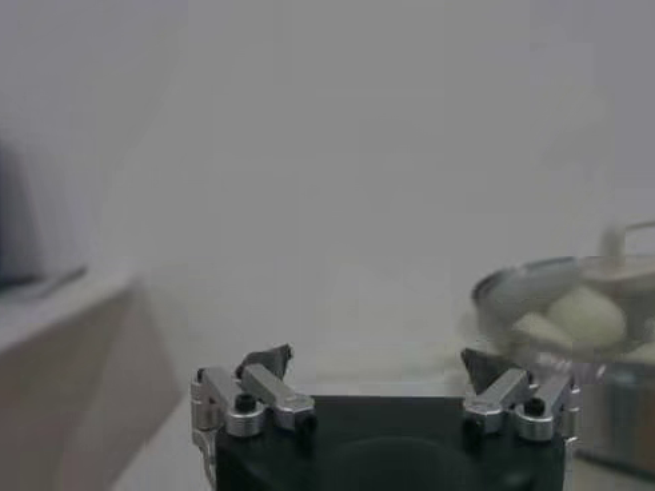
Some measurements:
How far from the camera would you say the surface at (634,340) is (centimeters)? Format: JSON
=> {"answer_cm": 41.3}
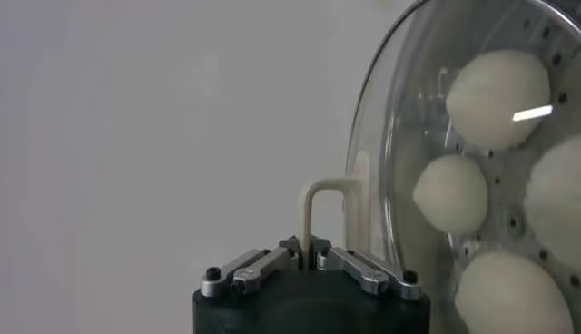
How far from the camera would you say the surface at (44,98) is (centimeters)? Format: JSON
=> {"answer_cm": 54.3}
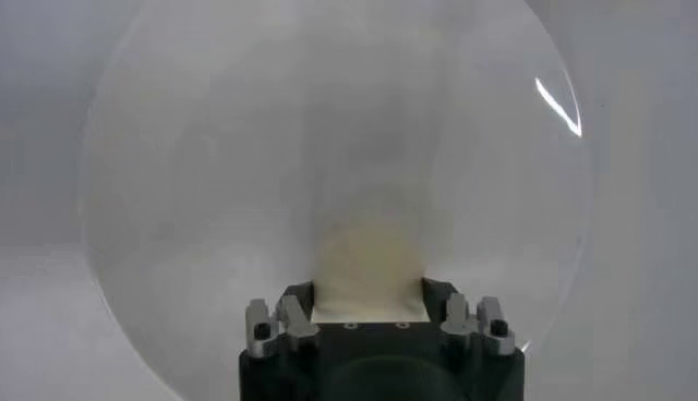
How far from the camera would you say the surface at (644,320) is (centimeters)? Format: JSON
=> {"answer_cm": 31.1}
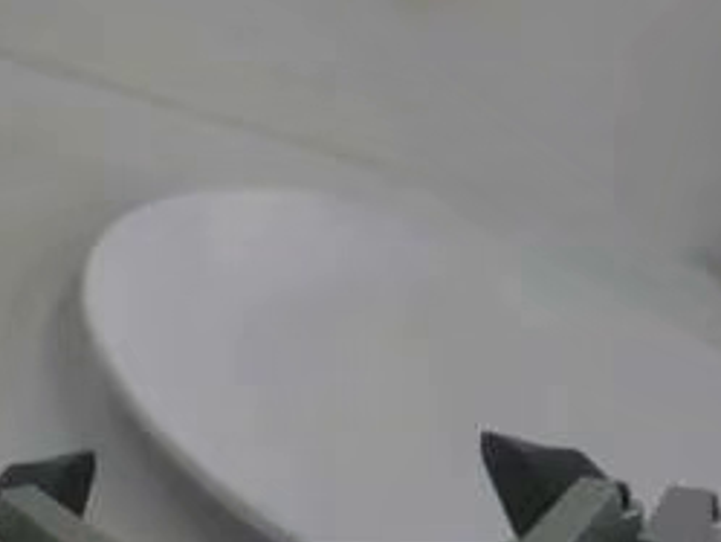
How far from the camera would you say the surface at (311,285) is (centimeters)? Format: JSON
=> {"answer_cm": 44.7}
